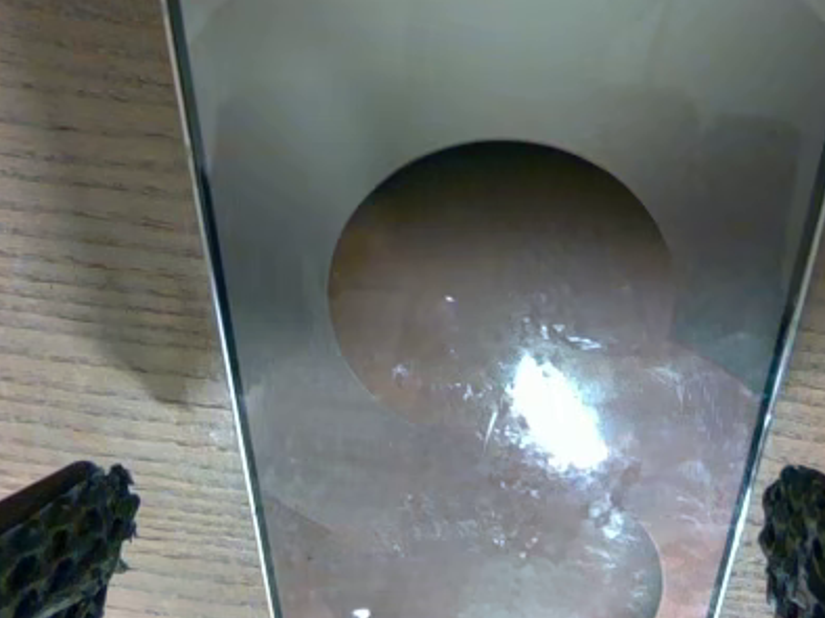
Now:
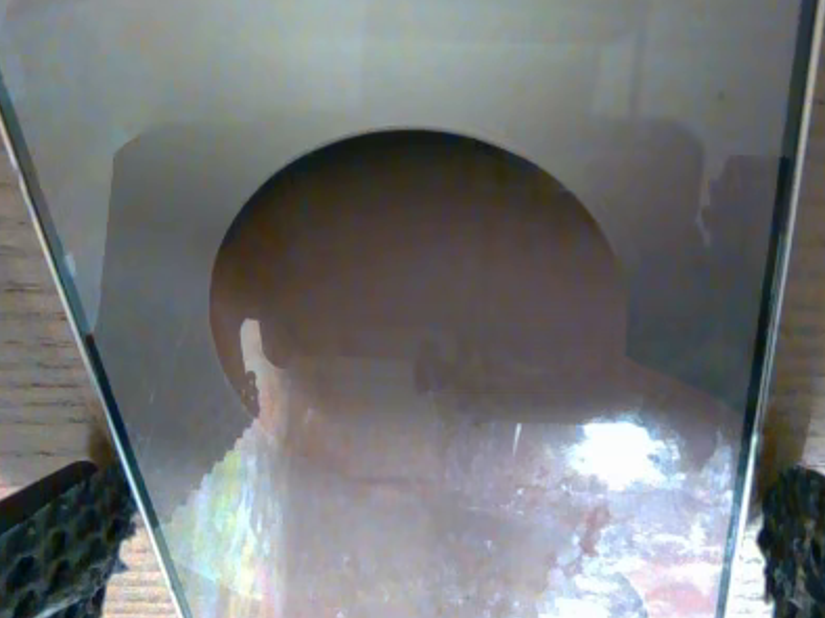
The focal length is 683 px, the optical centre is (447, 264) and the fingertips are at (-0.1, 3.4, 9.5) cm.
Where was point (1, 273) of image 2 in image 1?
[141, 209]
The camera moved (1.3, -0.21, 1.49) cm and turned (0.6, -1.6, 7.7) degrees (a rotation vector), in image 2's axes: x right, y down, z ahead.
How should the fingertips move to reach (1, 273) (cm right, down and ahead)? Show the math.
Match in image 1: (141, 209)
Lens distortion: small
Without the rotation = (141, 209) rotated by (-0.6, 1.6, -7.7) degrees = (160, 256)
Disparity in x = 160 - 1 = 159 px
Pixels from centre = 160 - 447 = -287 px
Depth = (focal length × move right - pixels from centre × move ahead) / disparity = (683 × 1.3 - (-287) × 1.49) / 159 = (887.9 - (-427.63)) / 159 = 1315.53 / 159 = 8.3 cm
Right of the camera = (x - centre x) × depth / focal length = (1 - 447) × 8.3 / 683 = -5.4 cm
Down from the camera = (y - centre y) × depth / focal length = (273 - 264) × 8.3 / 683 = 0.1 cm
Offset = (right, down, depth) - fingertips = (-5.4, 0.1, 8.3) - (-0.1, 3.4, 9.5) = (-5.3, -3.3, -1.2) cm
Between the fingers? no
